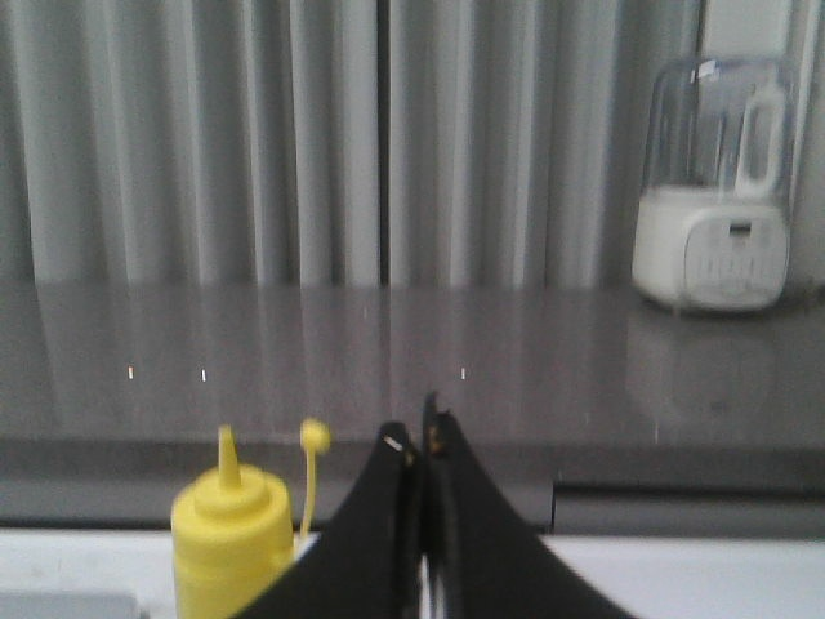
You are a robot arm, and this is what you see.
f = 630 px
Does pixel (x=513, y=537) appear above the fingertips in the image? no
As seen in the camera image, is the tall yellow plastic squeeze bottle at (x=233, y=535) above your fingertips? no
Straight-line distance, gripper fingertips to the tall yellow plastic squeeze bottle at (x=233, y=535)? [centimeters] 23.7
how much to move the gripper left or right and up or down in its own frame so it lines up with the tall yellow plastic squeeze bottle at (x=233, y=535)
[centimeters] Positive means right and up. (-9.1, -15.2)
